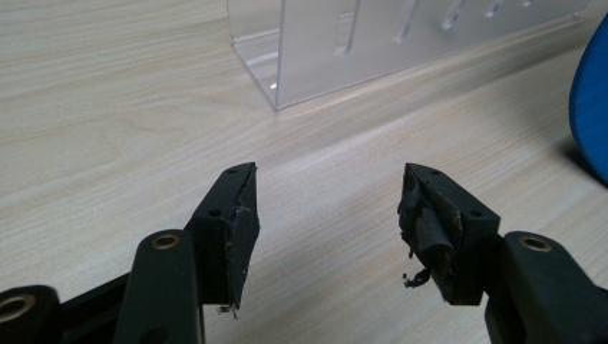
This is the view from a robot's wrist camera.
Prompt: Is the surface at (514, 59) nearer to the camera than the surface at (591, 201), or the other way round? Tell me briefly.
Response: The surface at (591, 201), by the look of it.

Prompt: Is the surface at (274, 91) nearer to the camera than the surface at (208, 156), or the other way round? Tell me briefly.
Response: The surface at (208, 156), by the look of it.

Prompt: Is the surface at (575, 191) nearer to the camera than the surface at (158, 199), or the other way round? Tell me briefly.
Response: The surface at (158, 199), by the look of it.

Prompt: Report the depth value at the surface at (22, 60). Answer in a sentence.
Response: Its depth is about 7 inches.

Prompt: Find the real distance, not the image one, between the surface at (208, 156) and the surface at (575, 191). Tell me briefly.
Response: ~8 inches

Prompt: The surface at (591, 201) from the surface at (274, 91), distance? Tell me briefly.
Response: Roughly 7 inches in a straight line.

